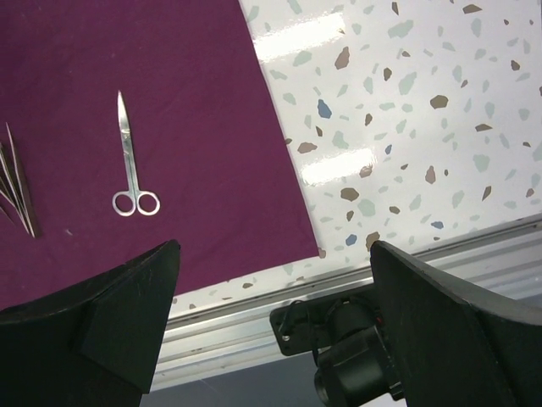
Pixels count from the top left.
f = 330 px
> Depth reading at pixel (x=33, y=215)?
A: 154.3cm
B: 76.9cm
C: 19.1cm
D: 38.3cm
D
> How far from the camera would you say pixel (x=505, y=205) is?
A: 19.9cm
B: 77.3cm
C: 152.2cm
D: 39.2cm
D
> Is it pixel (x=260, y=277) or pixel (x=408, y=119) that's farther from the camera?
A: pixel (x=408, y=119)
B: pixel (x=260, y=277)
B
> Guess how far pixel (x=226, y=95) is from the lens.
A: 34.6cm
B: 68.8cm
A
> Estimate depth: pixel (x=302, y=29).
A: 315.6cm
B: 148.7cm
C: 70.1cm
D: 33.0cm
D
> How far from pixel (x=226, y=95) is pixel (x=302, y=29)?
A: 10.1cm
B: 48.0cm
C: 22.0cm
A
